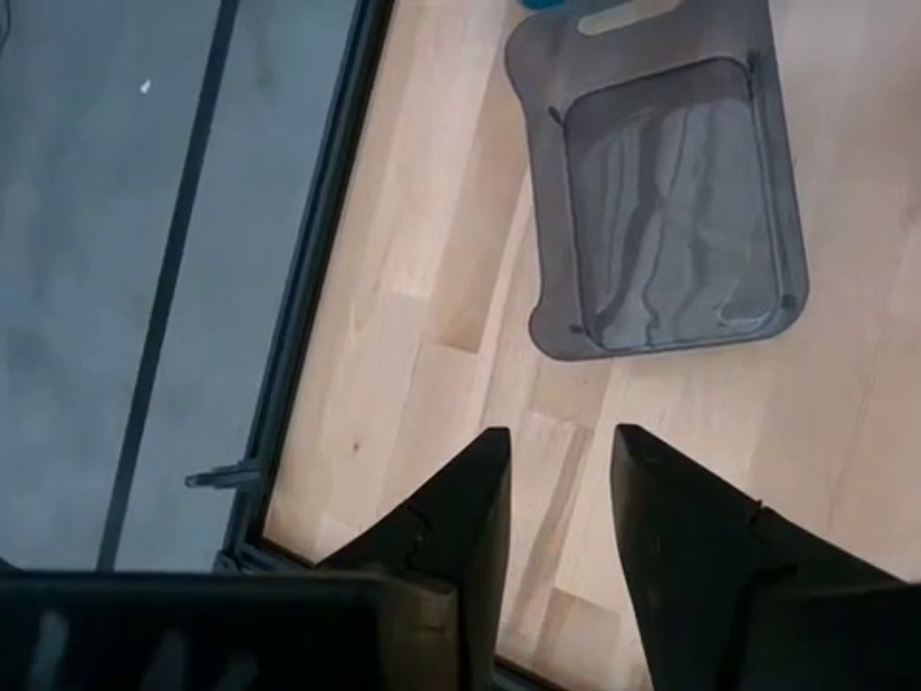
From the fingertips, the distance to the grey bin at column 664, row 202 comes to 31.9 cm.
